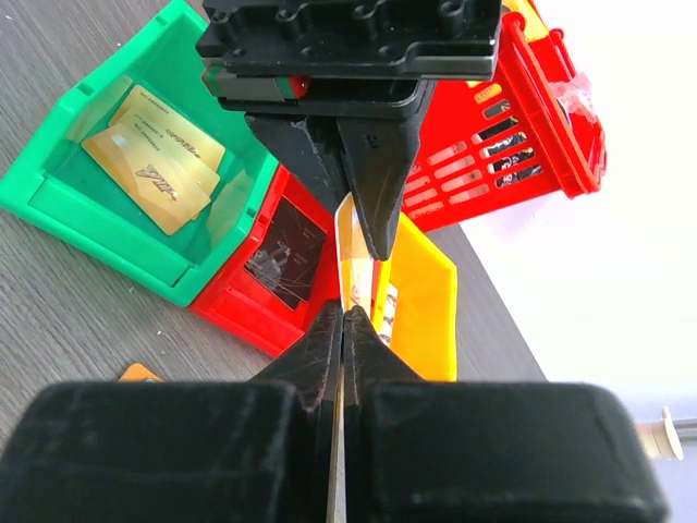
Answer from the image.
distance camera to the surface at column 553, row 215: 672 millimeters.
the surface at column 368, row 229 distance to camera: 157 millimeters.
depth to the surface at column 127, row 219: 297 millimeters.
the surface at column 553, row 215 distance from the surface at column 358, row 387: 684 millimeters.
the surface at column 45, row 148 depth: 218 millimeters.
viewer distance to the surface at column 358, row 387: 76 millimeters.
